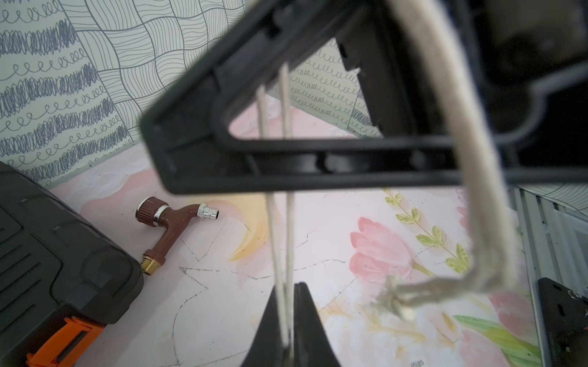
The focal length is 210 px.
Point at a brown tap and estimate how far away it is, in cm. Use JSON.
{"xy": [154, 213], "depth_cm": 29.9}
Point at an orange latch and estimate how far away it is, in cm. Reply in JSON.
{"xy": [66, 346], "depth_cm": 18.6}
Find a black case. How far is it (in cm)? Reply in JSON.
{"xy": [68, 274], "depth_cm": 19.6}
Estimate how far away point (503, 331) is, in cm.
27.4
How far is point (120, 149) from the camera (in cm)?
43.6
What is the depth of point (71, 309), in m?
0.19
